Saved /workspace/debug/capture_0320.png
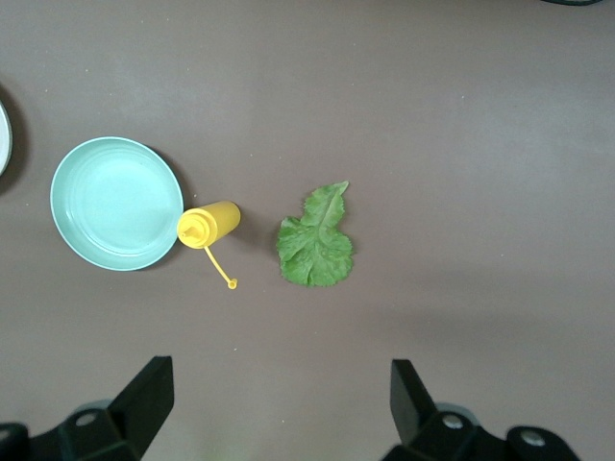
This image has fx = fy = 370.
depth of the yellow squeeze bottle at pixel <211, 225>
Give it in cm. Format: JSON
{"answer_cm": 42.4}

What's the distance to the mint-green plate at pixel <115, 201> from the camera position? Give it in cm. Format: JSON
{"answer_cm": 56.3}

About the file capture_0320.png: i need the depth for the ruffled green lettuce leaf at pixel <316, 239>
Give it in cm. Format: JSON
{"answer_cm": 56.1}

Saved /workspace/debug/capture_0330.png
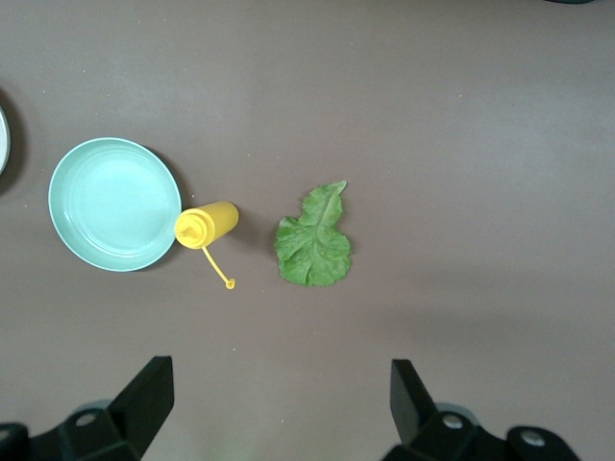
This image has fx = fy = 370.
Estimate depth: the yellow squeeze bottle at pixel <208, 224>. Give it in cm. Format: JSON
{"answer_cm": 42.4}

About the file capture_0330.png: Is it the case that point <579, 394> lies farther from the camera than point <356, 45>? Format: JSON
{"answer": true}

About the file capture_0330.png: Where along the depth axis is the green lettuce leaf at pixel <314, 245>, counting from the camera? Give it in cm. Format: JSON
{"answer_cm": 56.4}

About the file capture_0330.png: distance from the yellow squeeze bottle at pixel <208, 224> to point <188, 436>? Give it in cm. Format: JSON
{"answer_cm": 43.4}

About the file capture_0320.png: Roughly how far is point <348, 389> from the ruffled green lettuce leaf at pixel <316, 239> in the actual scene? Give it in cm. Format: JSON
{"answer_cm": 26.1}

